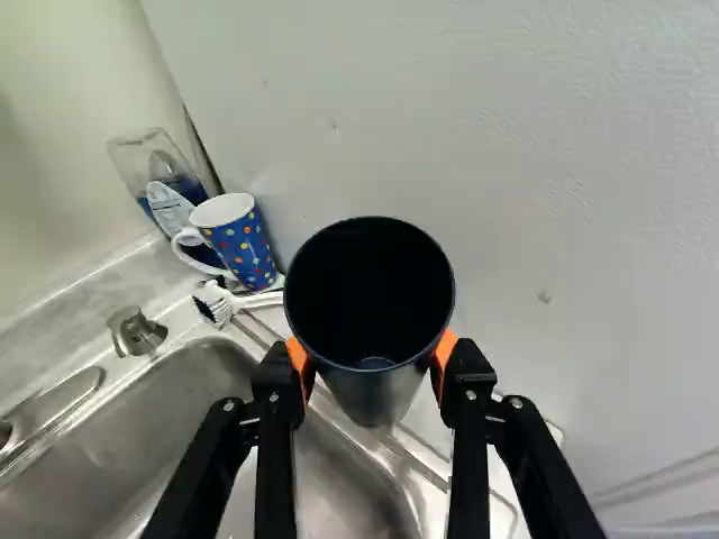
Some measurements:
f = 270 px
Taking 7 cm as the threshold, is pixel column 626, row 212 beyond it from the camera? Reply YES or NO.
YES
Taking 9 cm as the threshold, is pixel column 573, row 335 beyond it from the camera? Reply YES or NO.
YES
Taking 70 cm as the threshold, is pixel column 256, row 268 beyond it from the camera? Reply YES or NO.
NO
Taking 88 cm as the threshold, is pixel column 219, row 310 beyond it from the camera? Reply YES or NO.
NO
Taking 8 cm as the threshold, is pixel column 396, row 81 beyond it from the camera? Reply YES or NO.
YES
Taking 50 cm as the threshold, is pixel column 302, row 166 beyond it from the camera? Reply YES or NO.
NO
